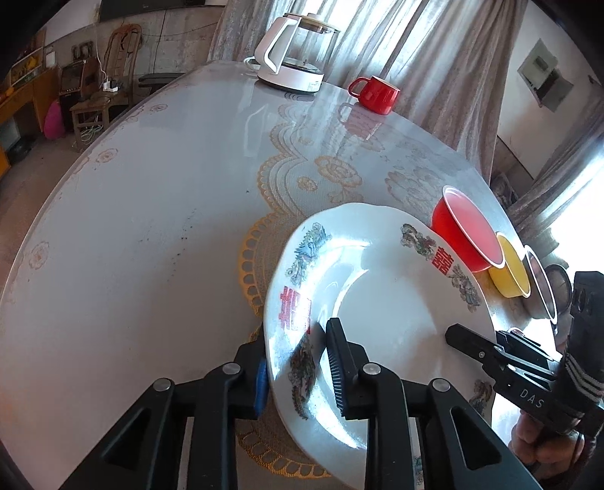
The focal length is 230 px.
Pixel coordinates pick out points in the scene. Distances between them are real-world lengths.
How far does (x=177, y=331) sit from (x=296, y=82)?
444 millimetres

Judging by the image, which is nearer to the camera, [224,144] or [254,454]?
[254,454]

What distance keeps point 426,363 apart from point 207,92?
450mm

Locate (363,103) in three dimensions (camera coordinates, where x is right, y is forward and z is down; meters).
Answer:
(0.157, 0.462, -0.401)

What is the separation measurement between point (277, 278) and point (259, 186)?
0.118 m

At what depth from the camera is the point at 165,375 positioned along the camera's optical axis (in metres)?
0.100

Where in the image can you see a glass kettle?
(295, 49)

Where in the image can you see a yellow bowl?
[511,270]

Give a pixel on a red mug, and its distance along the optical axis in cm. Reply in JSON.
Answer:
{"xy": [377, 94], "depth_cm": 42.7}

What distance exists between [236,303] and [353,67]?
1.758m

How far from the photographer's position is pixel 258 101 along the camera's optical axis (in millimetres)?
300

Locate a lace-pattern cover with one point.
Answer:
(150,225)

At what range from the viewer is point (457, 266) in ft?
0.581

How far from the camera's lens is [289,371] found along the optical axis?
0.294 feet

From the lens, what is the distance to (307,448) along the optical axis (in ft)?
0.233

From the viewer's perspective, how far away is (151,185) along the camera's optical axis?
0.157 meters

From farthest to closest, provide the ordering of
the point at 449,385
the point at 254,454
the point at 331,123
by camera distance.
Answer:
the point at 331,123, the point at 254,454, the point at 449,385

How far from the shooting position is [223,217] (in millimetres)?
165

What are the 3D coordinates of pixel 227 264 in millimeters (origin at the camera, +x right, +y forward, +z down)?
(-48, 147, 0)

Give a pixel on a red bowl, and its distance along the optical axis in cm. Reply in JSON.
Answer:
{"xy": [464, 234], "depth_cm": 18.2}

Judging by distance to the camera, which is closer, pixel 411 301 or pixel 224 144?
pixel 411 301

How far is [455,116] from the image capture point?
1.152 meters
